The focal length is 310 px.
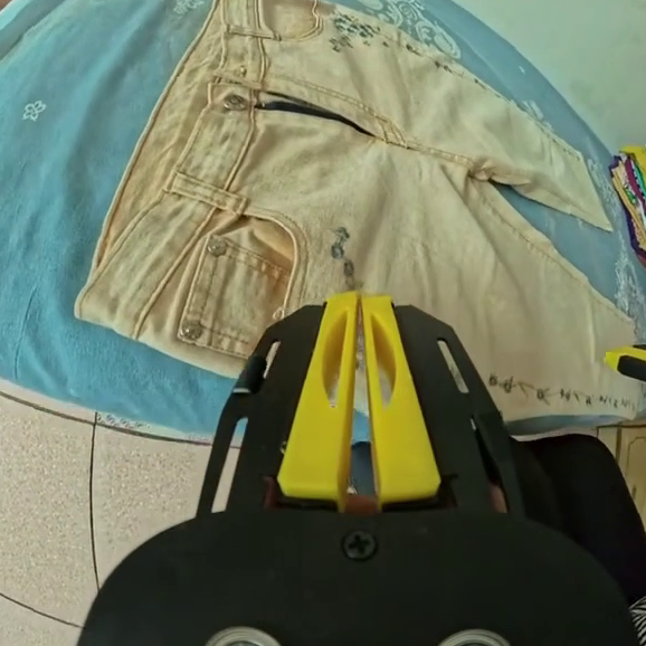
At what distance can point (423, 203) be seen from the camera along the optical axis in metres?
0.324

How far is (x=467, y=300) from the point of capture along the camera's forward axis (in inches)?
12.84

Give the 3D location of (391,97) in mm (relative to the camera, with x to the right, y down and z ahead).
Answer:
(84, -297, 343)

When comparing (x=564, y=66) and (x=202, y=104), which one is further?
(x=564, y=66)

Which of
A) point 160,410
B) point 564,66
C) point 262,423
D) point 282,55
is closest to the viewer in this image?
point 262,423

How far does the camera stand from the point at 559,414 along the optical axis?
0.365 meters

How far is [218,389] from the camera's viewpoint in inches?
9.06

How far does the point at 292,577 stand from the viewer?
45 mm

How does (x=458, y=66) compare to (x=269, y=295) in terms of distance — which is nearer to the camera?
(x=269, y=295)

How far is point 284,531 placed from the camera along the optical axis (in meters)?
0.052

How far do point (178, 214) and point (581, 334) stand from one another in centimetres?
62.1

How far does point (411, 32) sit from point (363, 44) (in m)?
0.218

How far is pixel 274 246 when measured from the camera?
9.68 inches

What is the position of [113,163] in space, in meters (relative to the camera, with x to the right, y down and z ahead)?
(-0.184, -0.132, 0.217)

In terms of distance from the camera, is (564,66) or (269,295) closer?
(269,295)

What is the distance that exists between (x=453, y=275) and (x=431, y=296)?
0.141 ft

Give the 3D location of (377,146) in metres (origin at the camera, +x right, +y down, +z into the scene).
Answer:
(0.058, -0.198, 0.317)

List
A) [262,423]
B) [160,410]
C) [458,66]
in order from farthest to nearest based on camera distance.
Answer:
1. [458,66]
2. [160,410]
3. [262,423]

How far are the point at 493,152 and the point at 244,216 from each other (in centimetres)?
36.2

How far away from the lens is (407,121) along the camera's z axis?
34.2 cm

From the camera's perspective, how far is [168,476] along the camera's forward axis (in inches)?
28.26

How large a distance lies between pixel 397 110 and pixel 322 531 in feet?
1.430

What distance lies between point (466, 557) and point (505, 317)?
0.367 metres
